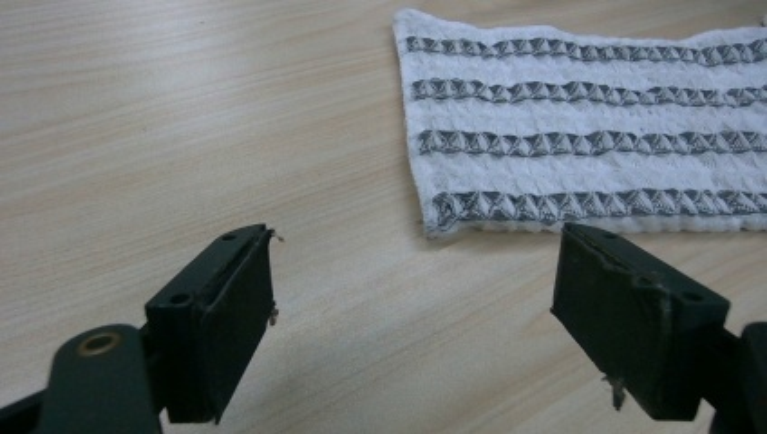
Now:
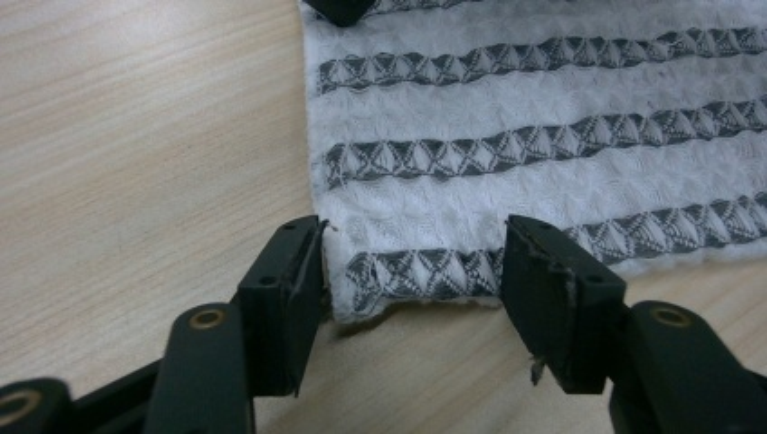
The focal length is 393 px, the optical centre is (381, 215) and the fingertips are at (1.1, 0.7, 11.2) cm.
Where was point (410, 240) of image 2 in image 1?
[476, 187]
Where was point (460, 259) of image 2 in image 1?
[511, 199]
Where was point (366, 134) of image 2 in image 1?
[446, 126]
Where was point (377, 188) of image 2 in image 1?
[453, 158]
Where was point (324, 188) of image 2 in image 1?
[417, 153]
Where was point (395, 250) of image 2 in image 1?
[466, 191]
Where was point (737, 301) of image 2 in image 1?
[705, 260]
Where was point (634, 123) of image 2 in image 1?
[630, 139]
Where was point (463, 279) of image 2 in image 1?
[513, 210]
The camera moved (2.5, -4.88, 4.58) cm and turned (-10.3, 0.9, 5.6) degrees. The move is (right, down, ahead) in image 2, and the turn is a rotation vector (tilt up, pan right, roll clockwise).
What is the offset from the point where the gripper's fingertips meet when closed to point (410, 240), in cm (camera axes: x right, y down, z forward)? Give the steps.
Same point in image 1: (476, 187)
Lens distortion: small
Corrected for the turn = (476, 187) rotated by (10.3, -0.9, -5.6) degrees = (466, 105)
Parallax in y = 105 - 240 = -135 px
Pixels from centre = 105 - 215 = -110 px
Depth = (focal length · move down - pixels from centre · move ahead) / parallax = (393 · (-4.88) - (-110) · 4.58) / (-135) = (-1917.84 - (-503.8)) / (-135) = -1414.04 / (-135) = 10.5 cm
Right of the camera = (x - centre x) · depth / focal length = (410 - 381) · 10.5 / 393 = 0.8 cm
Down from the camera = (y - centre y) · depth / focal length = (240 - 215) · 10.5 / 393 = 0.7 cm
From the fingertips = (right, down, depth) - fingertips = (0.8, 0.7, 10.5) - (1.1, 0.7, 11.2) = (-0.3, 0.0, -0.7) cm
If I closed now, would that point be between the fingertips? yes
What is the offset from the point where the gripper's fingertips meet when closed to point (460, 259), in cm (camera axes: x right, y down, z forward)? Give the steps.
Same point in image 1: (511, 199)
Lens distortion: small
Corrected for the turn = (511, 199) rotated by (10.3, -0.9, -5.6) degrees = (502, 115)
Parallax in y = 115 - 259 = -144 px
Pixels from centre = 115 - 215 = -100 px
Depth = (focal length · move down - pixels from centre · move ahead) / parallax = (393 · (-4.88) - (-100) · 4.58) / (-144) = (-1917.84 - (-458)) / (-144) = -1459.84 / (-144) = 10.1 cm
Right of the camera = (x - centre x) · depth / focal length = (460 - 381) · 10.1 / 393 = 2.0 cm
Down from the camera = (y - centre y) · depth / focal length = (259 - 215) · 10.1 / 393 = 1.1 cm
From the fingertips = (right, down, depth) - fingertips = (2.0, 1.1, 10.1) - (1.1, 0.7, 11.2) = (0.9, 0.4, -1.1) cm
If I closed now, would that point be between the fingertips? yes
